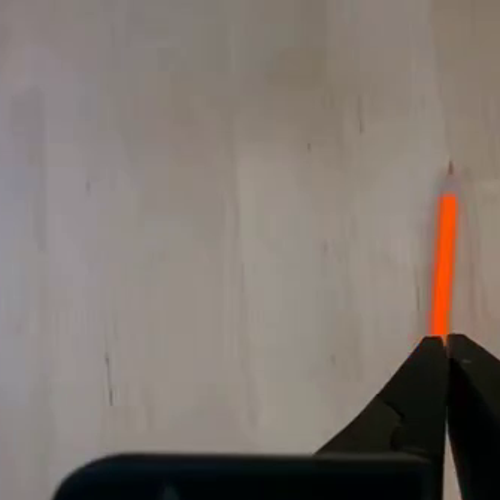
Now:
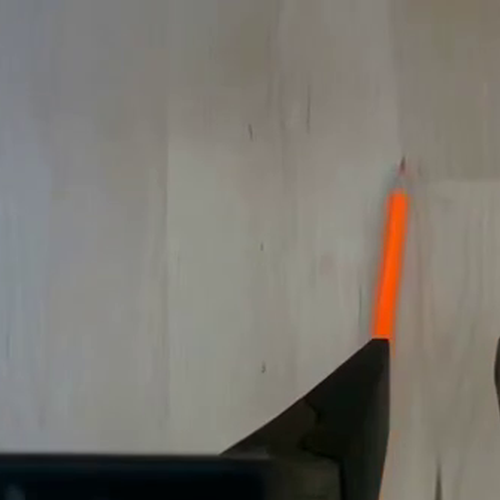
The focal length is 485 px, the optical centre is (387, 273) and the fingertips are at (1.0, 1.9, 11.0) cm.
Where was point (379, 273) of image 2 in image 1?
[434, 270]
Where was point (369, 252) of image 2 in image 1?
[423, 251]
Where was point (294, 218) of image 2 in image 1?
[354, 221]
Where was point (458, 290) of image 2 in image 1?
out of view
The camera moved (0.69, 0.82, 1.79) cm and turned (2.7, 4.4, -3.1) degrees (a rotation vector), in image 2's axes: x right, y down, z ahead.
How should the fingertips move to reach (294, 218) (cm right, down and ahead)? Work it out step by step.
Same point in image 1: (354, 221)
Lens distortion: small
With the camera's turn undone = (354, 221) rotated by (-2.7, -4.4, 3.1) degrees = (319, 241)
Shift in x = 319 - 294 = 25 px
Pixels from centre = 319 - 387 = -68 px
Depth = (focal length * move right - pixels from centre * move ahead) / shift = (485 * 0.69 - (-68) * 1.79) / 25 = (334.65 - (-121.72)) / 25 = 456.37 / 25 = 18.3 cm
Right of the camera = (x - centre x) * depth / focal length = (294 - 387) * 18.3 / 485 = -3.5 cm
Down from the camera = (y - centre y) * depth / focal length = (218 - 273) * 18.3 / 485 = -2.1 cm
From the fingertips = (right, down, depth) - fingertips = (-3.5, -2.1, 18.3) - (1.0, 1.9, 11.0) = (-4.5, -4.0, 7.3) cm
Between the fingers? no
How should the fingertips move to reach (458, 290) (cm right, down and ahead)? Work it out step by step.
Same point in image 1: out of view, so can't triangulate
Depth by eye: about 18.6 cm
Right of the camera = (x - centre x) * depth / focal length = (458 - 387) * 18.6 / 485 = 2.7 cm
Down from the camera = (y - centre y) * depth / focal length = (290 - 273) * 18.6 / 485 = 0.7 cm
From the fingertips = (right, down, depth) - fingertips = (2.7, 0.7, 18.6) - (1.0, 1.9, 11.0) = (1.7, -1.2, 7.6) cm
Between the fingers? no
